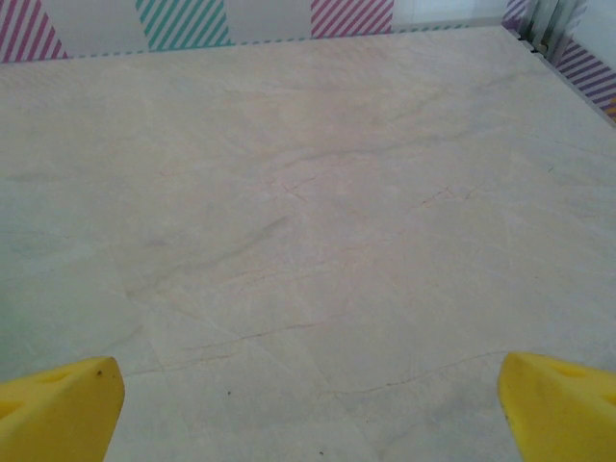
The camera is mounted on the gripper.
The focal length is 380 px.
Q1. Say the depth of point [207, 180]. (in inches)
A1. 9.7 in

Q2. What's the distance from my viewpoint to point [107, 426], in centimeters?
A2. 8.7 cm

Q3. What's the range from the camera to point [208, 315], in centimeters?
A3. 18.3 cm

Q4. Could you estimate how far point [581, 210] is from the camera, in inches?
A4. 8.6 in

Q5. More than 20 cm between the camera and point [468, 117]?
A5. yes

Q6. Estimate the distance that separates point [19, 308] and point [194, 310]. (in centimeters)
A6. 9.0 cm

